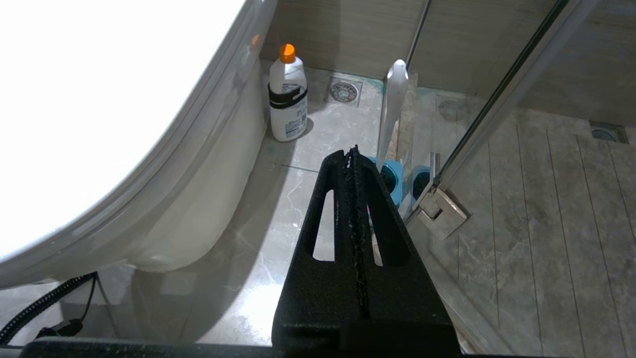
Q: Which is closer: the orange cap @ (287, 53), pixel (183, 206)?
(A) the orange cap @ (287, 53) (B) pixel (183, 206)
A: B
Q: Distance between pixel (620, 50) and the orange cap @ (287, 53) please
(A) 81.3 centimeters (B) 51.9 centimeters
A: B
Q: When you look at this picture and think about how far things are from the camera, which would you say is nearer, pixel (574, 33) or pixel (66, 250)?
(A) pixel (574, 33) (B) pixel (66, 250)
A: A
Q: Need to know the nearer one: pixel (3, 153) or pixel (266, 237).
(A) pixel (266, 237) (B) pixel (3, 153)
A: B
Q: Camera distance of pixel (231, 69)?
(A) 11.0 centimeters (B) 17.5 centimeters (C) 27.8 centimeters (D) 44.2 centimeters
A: D
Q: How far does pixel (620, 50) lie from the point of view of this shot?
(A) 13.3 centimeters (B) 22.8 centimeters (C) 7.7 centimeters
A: B
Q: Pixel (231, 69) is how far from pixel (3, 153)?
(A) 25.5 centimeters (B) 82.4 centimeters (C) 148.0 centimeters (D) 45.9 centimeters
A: A
